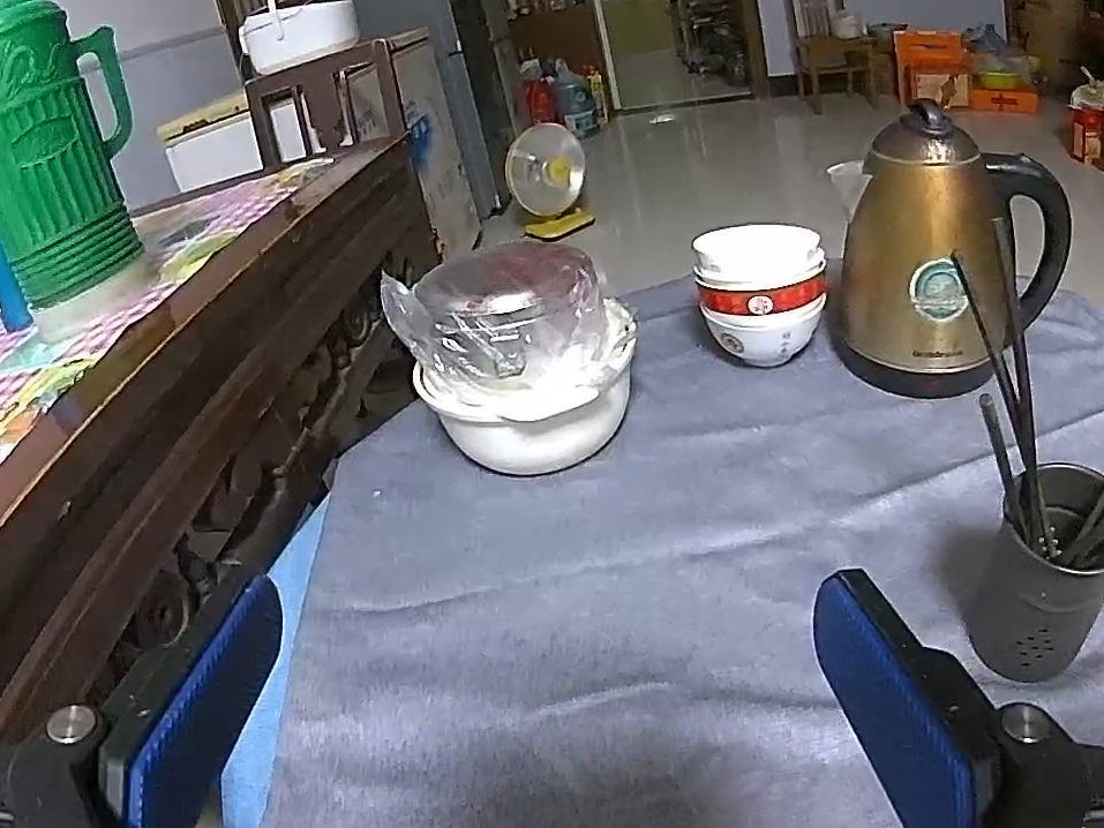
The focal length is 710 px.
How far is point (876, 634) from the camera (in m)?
0.090
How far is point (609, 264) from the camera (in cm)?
242.4
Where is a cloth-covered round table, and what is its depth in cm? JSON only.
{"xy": [660, 745], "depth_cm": 34.3}
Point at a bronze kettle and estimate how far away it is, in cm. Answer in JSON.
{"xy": [937, 261], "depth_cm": 47.9}
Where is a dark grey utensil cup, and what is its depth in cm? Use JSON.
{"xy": [1046, 586], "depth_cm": 26.9}
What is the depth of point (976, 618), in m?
0.336
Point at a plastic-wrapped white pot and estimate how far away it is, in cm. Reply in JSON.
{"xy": [527, 376], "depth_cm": 50.4}
